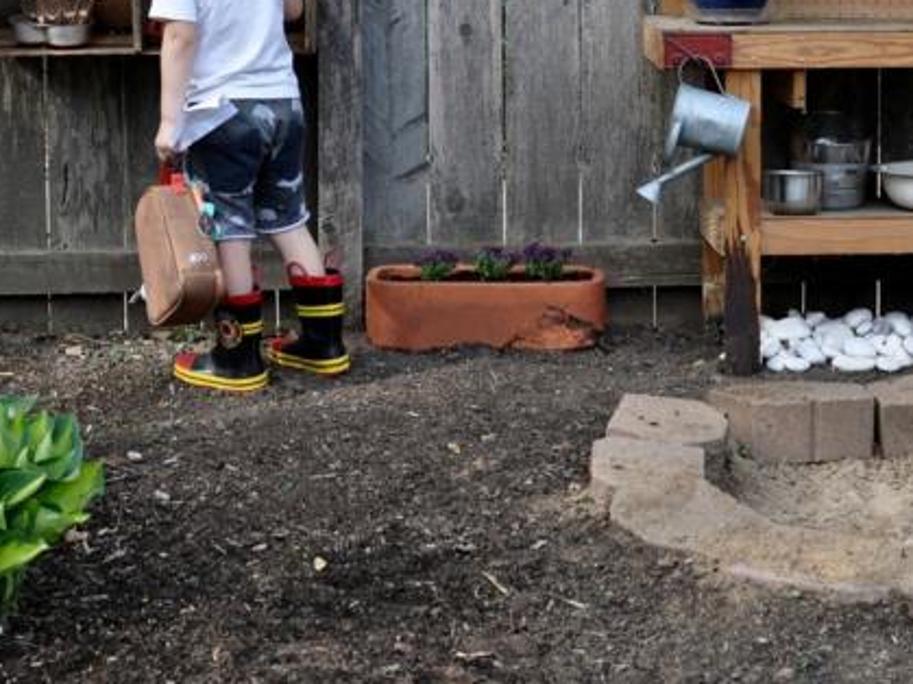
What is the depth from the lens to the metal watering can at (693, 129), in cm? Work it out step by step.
Edge pixels: (695, 84), (652, 204)
Physical size across the view ≈ 32.4 cm
Apparent size = √((695 - 652)² + (204 - 84)²) = 127 px
Focal length ≈ 2280 px
Depth = focal length × physical size / apparent size = 2280 × 32.4 / 127 = 581.7 cm
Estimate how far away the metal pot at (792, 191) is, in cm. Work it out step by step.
Edge pixels: (763, 191), (822, 191)
Physical size across the view ≈ 15.6 cm
Apparent size = 822 - 763 = 59 px
Depth = focal length × physical size / apparent size = 2280 × 15.6 / 59 = 602.8 cm
